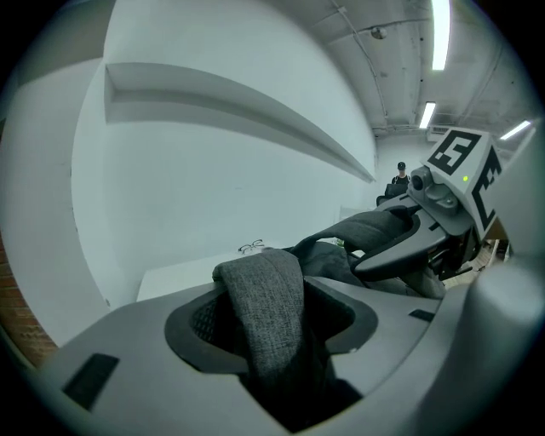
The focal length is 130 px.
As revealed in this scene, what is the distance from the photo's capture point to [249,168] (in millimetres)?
670

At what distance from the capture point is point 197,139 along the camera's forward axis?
0.466 meters

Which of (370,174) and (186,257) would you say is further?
(370,174)

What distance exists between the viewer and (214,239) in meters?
0.610

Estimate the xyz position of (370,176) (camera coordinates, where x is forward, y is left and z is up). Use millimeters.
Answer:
(2962, -2631, 1105)

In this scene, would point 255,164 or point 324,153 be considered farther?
point 324,153

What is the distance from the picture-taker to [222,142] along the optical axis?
54.3cm

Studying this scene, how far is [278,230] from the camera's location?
0.923m

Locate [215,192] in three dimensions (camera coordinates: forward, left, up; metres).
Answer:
(0.576, 0.276, 0.119)

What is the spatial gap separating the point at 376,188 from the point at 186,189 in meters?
5.589

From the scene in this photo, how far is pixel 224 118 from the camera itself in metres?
0.516

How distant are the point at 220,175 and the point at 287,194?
1.617ft

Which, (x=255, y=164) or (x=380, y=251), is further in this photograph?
(x=255, y=164)

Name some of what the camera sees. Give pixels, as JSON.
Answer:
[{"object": "grey shoulder strap", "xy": [267, 306]}]

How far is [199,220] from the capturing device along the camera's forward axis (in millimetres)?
549

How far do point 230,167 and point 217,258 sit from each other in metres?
0.463

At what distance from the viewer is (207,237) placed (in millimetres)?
586

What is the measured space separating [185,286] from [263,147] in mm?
794
